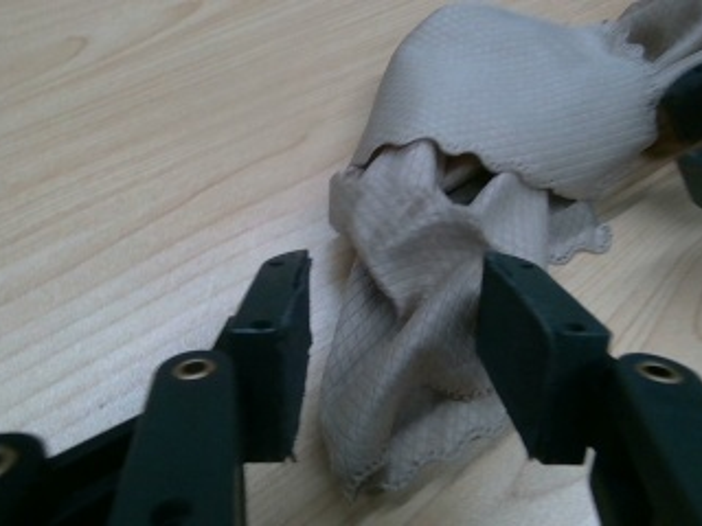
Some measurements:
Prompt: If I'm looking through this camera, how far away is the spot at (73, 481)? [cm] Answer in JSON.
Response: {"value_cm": 6.4}

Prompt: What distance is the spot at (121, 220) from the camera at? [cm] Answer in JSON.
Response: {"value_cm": 15.0}

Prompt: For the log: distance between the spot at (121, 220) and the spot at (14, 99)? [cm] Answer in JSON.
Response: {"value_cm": 7.4}

